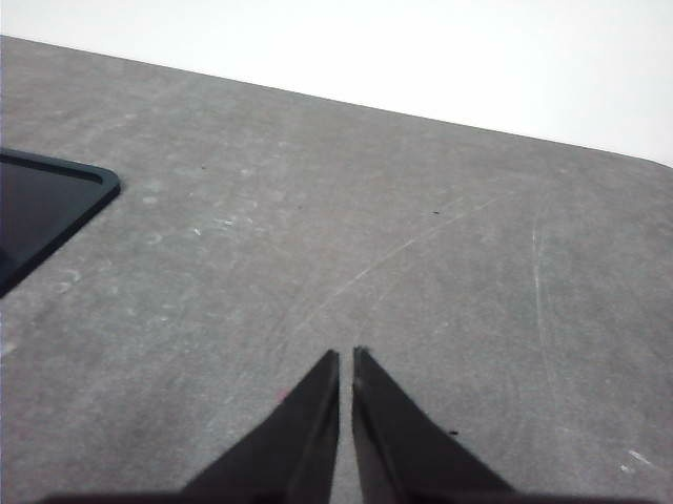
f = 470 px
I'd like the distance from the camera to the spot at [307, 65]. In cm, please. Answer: 66.9cm
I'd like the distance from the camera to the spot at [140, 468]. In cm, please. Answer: 21.0cm
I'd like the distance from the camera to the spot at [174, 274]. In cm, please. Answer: 31.9cm
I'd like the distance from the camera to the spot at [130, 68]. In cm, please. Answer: 65.7cm
